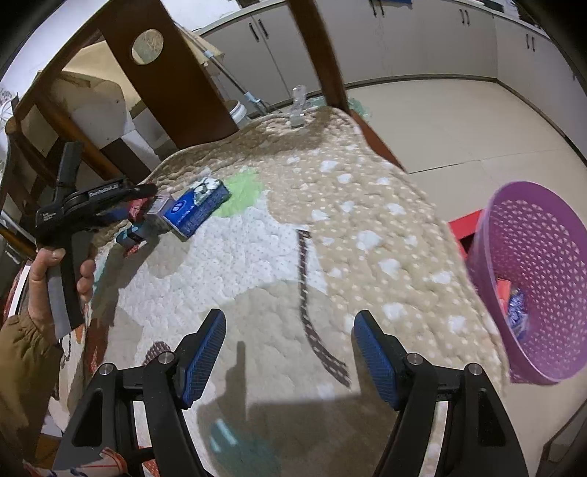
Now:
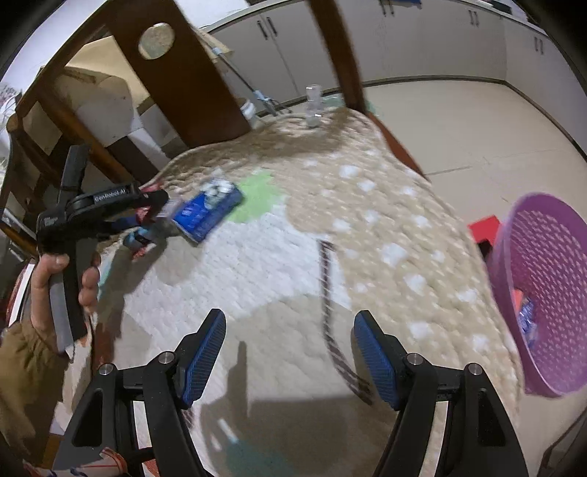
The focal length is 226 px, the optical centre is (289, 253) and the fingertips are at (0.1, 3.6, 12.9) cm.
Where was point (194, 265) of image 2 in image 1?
[184, 259]
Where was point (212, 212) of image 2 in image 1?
[200, 208]
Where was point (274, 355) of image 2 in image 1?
[255, 339]
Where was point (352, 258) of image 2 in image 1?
[329, 246]
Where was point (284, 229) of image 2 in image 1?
[267, 222]
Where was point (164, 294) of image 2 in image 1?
[155, 287]
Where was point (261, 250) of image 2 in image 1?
[244, 241]
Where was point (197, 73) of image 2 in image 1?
[187, 77]
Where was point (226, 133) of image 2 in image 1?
[215, 135]
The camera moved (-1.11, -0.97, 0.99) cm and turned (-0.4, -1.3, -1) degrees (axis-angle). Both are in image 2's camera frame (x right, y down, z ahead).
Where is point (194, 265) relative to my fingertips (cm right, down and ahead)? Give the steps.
Match in image 1: (184, 259)
Lens distortion: small
With the camera's turn undone = (184, 259) rotated by (0.4, 1.3, 1) degrees = (190, 256)
Disparity in y = 256 - 265 = -9 px, too small to triangulate
Depth: about 21.2 cm
Right of the camera: about -9.4 cm
Down from the camera: about 1.3 cm
Offset = (right, down, depth) - fingertips = (-9.4, 1.3, 21.2) - (0.1, 3.6, 12.9) = (-9.5, -2.3, 8.3) cm
Is that point where the fingertips would close? no
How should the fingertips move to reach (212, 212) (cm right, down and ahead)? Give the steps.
Match in image 1: (200, 208)
Lens distortion: small
With the camera's turn undone = (200, 208) rotated by (0.4, 1.3, 1) degrees = (207, 205)
Disparity in y = 205 - 212 = -7 px, too small to triangulate
Depth: about 21.9 cm
Right of the camera: about -7.8 cm
Down from the camera: about -4.1 cm
Offset = (right, down, depth) - fingertips = (-7.8, -4.1, 21.9) - (0.1, 3.6, 12.9) = (-7.9, -7.7, 9.0) cm
Is that point where the fingertips would close? no
